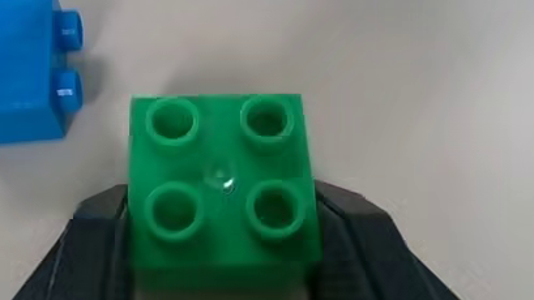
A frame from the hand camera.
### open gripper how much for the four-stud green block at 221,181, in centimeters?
Just about 3.0 cm.

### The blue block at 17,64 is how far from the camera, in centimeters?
10.2 cm, roughly.

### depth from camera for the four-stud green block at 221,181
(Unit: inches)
3.3 in.

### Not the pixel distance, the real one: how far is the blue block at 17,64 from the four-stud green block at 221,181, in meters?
Estimated: 0.048 m.

